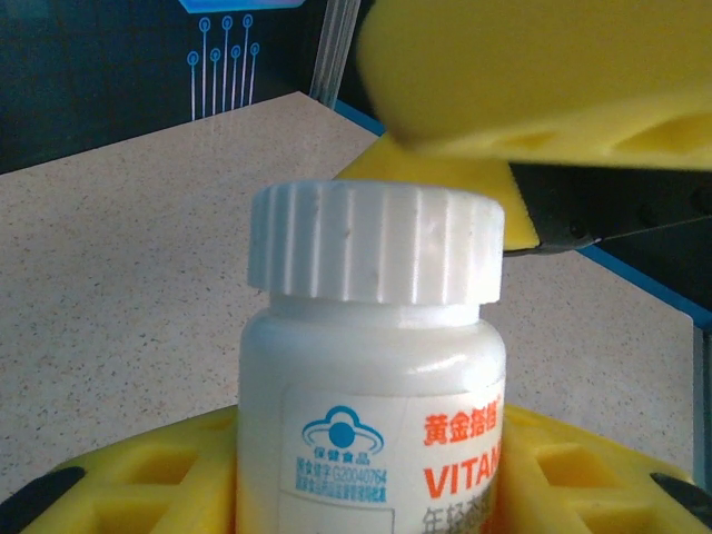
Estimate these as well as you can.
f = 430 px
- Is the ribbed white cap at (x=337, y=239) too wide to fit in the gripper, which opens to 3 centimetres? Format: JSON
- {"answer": false}
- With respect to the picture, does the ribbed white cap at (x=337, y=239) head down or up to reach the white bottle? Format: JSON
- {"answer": "down"}
